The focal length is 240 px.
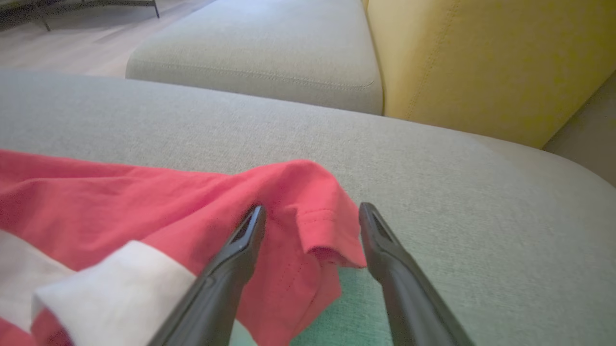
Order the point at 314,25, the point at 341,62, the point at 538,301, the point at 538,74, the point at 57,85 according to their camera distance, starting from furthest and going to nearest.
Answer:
the point at 314,25
the point at 341,62
the point at 538,74
the point at 57,85
the point at 538,301

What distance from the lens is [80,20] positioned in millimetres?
1624

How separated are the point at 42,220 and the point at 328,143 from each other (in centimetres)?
21.5

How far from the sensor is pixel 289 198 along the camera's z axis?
0.394ft

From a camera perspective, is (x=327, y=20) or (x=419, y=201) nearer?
(x=419, y=201)

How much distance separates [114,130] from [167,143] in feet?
0.201

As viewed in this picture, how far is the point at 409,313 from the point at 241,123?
0.241m

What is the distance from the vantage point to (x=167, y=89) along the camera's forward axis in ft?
1.004

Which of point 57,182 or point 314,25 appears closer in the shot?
point 57,182

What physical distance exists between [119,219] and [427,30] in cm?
46.2

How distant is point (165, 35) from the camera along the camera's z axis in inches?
19.72

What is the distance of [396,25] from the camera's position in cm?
50.7

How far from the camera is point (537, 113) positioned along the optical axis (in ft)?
1.258

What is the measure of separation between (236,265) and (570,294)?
22.9 centimetres

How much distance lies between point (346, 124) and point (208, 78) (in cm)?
33.3

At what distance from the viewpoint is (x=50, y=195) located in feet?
0.417

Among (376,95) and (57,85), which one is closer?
(57,85)

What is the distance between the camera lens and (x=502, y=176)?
0.798 ft

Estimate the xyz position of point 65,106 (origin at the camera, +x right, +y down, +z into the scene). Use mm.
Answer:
(-272, -97, 252)

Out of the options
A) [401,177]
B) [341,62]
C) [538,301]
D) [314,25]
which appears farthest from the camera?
[314,25]

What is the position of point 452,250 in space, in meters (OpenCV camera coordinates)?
(0.105, 0.042, 0.170)

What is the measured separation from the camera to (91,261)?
0.378ft

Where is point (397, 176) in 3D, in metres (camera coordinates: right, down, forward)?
(0.083, -0.015, 0.219)
